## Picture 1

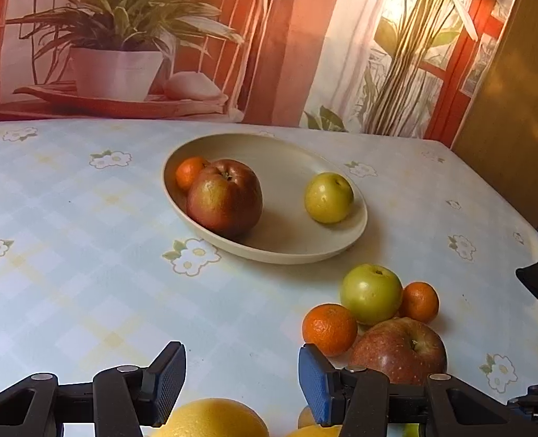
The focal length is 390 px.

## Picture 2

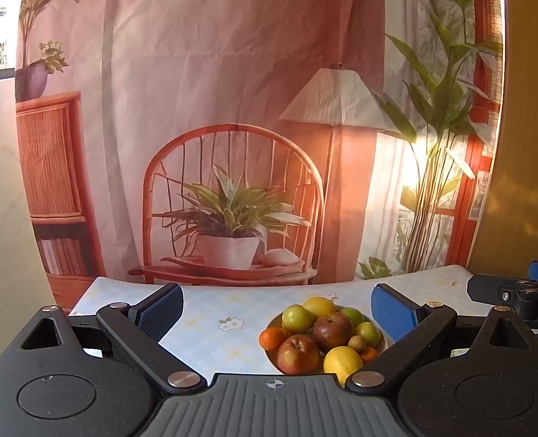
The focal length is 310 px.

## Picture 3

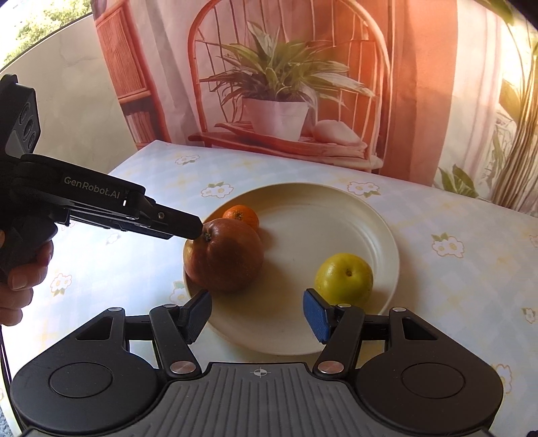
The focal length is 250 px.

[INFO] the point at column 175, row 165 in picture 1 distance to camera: 35.7 cm
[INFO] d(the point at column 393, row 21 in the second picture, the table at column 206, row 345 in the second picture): 73.7 cm
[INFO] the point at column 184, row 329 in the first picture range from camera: 25.0 cm
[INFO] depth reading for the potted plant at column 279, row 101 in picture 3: 42.5 cm
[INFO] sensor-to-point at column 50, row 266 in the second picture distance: 67.8 cm
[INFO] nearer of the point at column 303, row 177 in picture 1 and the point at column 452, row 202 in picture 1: the point at column 303, row 177 in picture 1
